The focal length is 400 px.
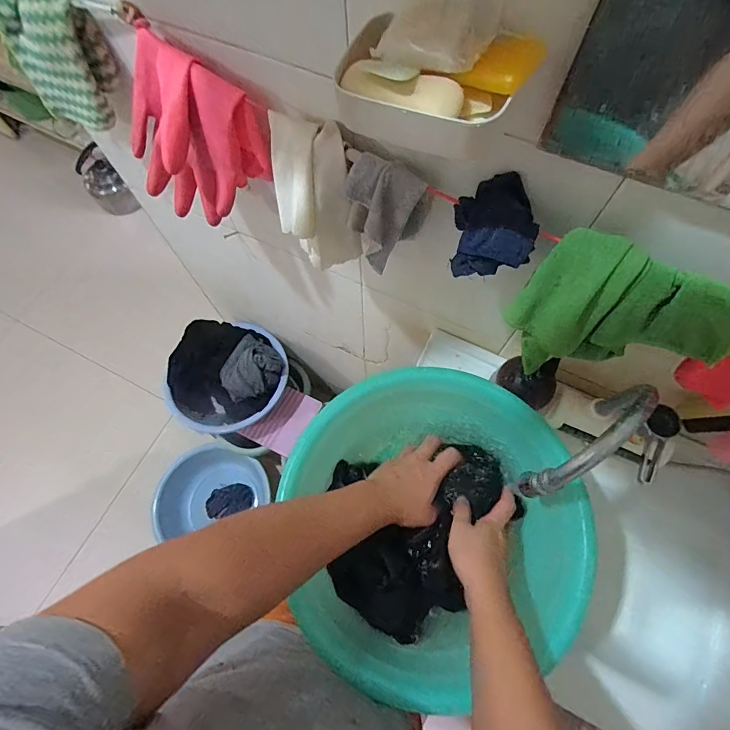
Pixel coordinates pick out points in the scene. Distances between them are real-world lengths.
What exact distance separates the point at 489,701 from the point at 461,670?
8.9cm

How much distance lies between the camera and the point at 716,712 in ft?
1.624

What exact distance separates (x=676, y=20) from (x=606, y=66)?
9.5cm

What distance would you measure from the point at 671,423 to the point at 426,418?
0.288 m

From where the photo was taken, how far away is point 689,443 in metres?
0.573

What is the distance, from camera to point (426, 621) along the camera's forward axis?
0.474m

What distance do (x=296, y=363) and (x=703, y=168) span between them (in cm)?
164.8

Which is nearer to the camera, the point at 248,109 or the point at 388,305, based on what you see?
the point at 248,109

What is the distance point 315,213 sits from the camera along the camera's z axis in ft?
1.397

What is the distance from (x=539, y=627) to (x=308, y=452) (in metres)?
0.320

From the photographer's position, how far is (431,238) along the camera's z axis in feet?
1.807

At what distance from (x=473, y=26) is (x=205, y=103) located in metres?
0.289

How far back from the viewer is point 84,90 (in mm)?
483

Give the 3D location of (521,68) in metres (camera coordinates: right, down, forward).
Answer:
(0.093, -0.177, 0.241)

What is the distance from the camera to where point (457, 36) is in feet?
0.833

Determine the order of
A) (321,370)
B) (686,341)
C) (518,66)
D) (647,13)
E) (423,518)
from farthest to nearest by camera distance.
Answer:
(321,370) > (647,13) > (423,518) > (686,341) > (518,66)

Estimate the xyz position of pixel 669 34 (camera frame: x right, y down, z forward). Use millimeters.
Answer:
(450, -488, 596)

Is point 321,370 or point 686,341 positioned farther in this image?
point 321,370

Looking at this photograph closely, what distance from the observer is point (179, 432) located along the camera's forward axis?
1.383 m

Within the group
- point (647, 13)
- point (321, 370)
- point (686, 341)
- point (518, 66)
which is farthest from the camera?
point (321, 370)

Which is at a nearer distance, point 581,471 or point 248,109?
point 581,471

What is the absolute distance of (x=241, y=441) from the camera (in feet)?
3.651

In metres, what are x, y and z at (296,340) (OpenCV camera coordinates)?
(-0.186, -0.066, 1.096)
